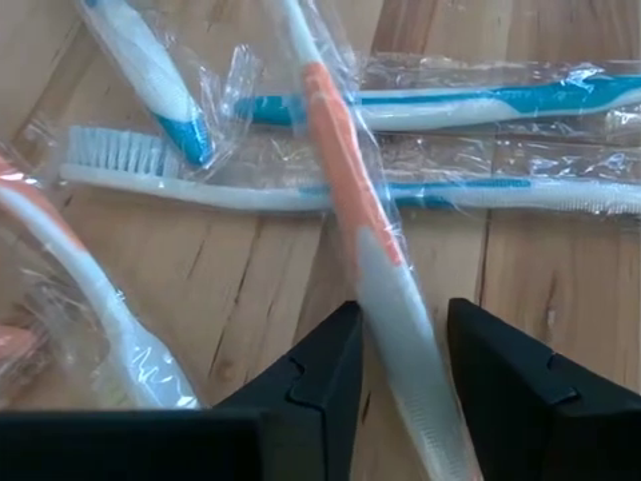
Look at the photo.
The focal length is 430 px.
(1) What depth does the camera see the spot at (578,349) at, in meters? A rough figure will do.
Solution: 0.10m.
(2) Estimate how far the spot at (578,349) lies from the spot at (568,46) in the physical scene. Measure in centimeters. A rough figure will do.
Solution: 10cm.
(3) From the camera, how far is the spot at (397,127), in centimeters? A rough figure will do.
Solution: 13cm.
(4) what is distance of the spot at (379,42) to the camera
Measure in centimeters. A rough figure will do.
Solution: 14cm.
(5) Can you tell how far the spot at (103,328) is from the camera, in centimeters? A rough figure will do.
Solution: 11cm.
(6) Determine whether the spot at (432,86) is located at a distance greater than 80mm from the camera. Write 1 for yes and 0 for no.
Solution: 1
